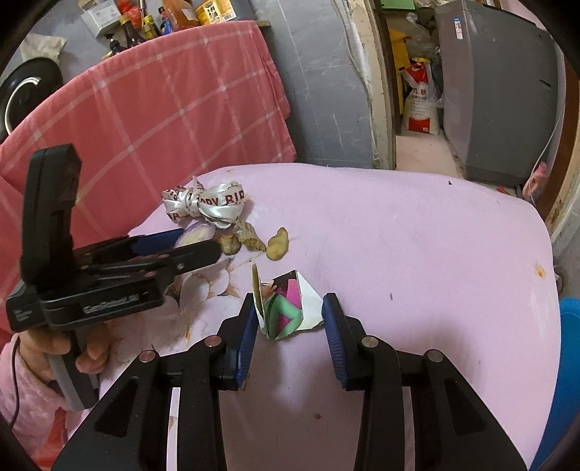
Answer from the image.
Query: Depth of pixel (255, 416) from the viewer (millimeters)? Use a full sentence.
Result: In this image, the depth of pixel (255, 416) is roughly 86 millimeters.
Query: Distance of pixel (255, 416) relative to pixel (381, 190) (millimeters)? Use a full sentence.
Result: Pixel (381, 190) and pixel (255, 416) sit about 185 millimeters from each other.
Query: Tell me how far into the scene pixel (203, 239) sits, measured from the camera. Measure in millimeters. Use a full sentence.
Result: By my estimate, pixel (203, 239) is 186 millimeters from the camera.
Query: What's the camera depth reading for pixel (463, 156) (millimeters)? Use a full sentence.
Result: Pixel (463, 156) has a depth from the camera of 740 millimeters.
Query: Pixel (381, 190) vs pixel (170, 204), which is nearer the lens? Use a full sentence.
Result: Of the two, pixel (381, 190) and pixel (170, 204), the one nearest the camera is pixel (381, 190).
